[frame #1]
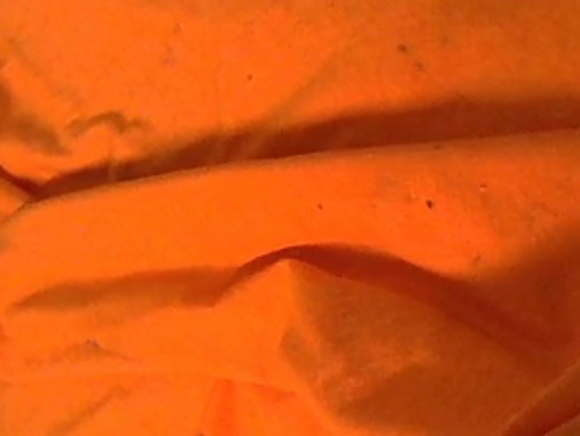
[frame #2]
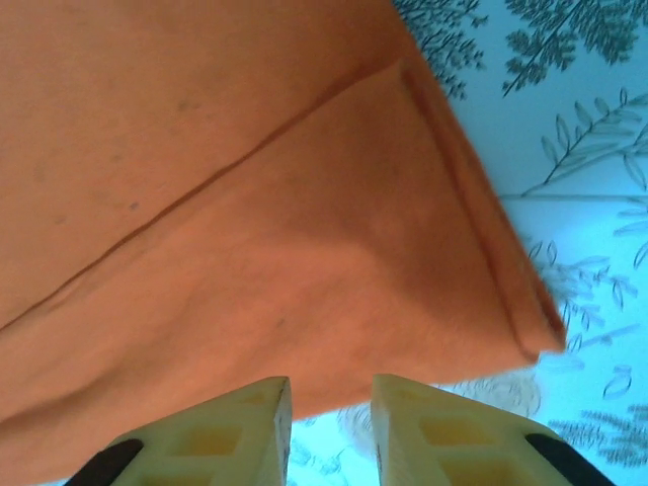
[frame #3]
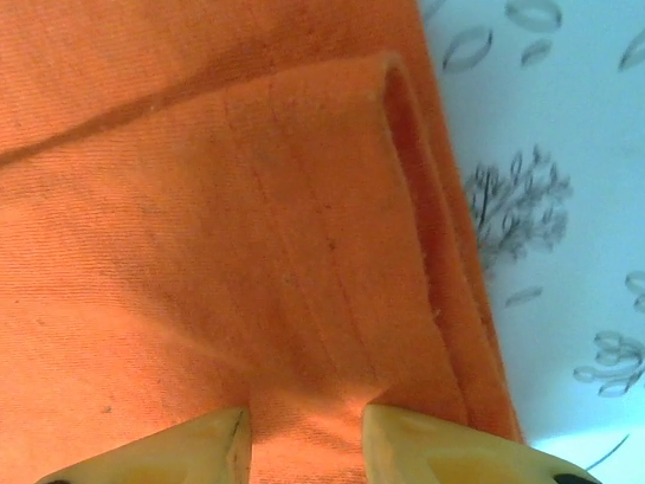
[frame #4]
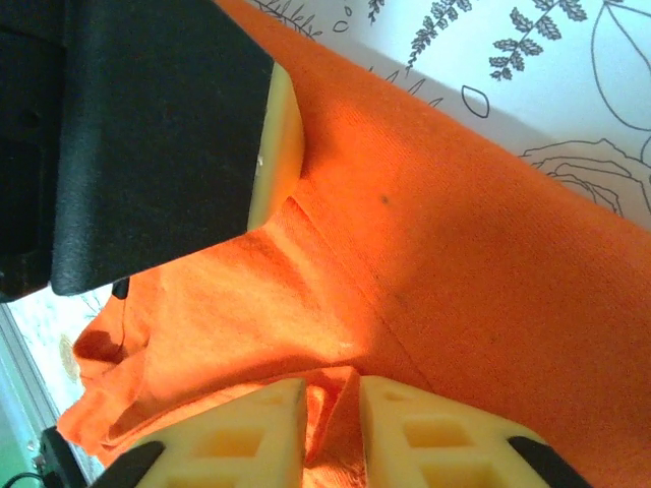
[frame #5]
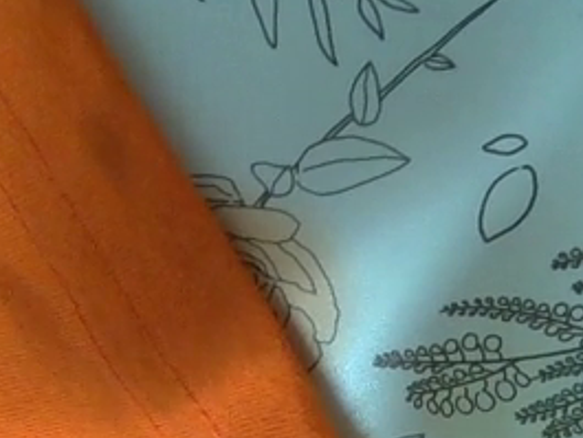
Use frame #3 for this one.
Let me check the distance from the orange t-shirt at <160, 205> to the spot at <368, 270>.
36 millimeters.
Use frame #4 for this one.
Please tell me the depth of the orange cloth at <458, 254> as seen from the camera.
95 millimeters.
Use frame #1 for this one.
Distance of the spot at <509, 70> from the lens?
229 millimeters.
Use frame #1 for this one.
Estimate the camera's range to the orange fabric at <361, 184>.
246 millimeters.
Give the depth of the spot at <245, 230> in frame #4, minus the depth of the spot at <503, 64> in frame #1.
-146 millimeters.
